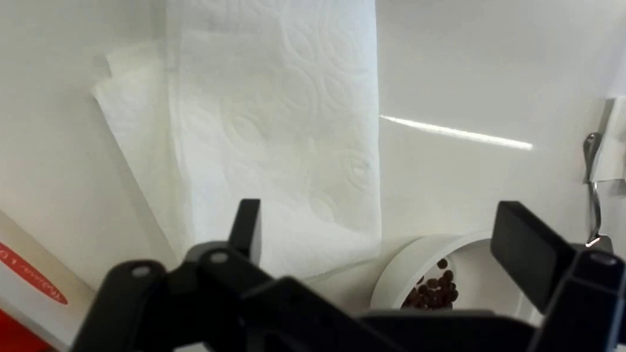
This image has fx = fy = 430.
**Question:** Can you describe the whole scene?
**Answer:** The view looks down on a shiny white surface where a patterned white paper towel lies folded. Near the bottom is a white bowl with small dark brown pieces in it, partly hidden by a black gripper. A metal utensil is at the right edge, and a white and red item is in the lower left corner.

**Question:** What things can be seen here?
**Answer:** paper towel, white bowl, small brown pieces, black gripper, metal utensil

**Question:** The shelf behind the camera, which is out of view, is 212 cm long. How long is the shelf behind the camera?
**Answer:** 212 cm

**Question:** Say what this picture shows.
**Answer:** A black gripper is held over a white surface with a folded paper towel and a white bowl on it.

**Question:** What's the range from the camera to the spot at pixel column 565, row 44? Report lengths in cm.
**Answer:** 36 centimeters, roughly.

